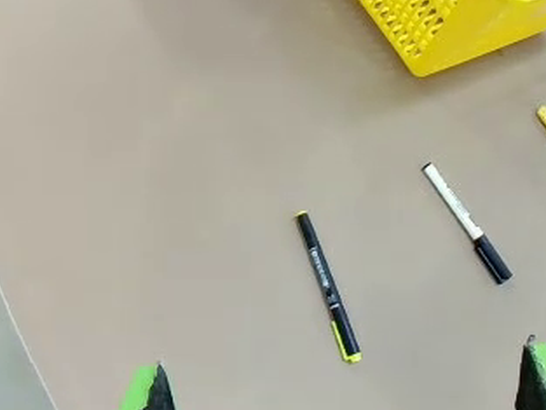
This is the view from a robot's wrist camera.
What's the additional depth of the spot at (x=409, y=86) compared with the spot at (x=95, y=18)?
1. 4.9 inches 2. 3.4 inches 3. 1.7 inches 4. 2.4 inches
2
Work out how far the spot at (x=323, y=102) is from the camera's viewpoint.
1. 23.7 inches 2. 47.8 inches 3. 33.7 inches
1
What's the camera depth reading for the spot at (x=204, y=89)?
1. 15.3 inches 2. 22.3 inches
2
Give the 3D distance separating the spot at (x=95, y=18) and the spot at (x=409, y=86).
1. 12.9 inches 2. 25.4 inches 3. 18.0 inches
1
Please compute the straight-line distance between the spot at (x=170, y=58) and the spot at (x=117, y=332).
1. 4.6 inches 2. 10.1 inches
2
